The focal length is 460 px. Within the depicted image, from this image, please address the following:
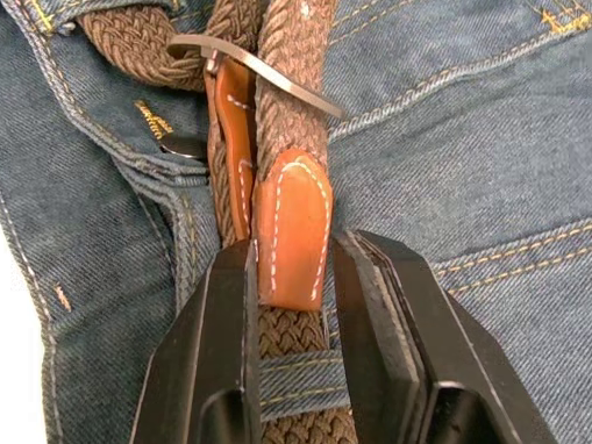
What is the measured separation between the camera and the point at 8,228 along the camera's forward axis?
0.125 m

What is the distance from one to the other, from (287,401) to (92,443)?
0.046 meters

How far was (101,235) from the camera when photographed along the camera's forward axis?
0.122m

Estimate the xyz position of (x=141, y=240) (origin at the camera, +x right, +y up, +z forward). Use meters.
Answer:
(-0.042, -0.005, 0.121)

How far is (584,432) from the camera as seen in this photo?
0.114m

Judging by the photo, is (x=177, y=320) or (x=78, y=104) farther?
(x=78, y=104)

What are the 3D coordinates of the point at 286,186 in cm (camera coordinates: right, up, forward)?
(-0.2, 0.8, 10.4)

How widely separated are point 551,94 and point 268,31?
0.093m

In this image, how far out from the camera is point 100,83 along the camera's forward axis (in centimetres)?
13.1

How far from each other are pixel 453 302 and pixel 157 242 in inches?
3.14

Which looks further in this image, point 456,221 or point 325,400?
point 456,221

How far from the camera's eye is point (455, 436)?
0.060m

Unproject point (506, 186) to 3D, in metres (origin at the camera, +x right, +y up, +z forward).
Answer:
(0.061, 0.010, 0.135)

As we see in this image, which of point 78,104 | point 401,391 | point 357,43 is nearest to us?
point 401,391

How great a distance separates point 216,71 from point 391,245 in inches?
2.50

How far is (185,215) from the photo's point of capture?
0.368 ft

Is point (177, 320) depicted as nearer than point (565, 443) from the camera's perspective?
Yes

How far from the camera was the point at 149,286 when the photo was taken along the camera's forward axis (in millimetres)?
116

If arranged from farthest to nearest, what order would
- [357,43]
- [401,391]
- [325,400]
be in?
1. [357,43]
2. [325,400]
3. [401,391]

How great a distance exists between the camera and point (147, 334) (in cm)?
11.1

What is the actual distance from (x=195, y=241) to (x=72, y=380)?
45 millimetres

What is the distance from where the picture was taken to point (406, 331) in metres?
0.066

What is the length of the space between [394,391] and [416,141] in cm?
9.4
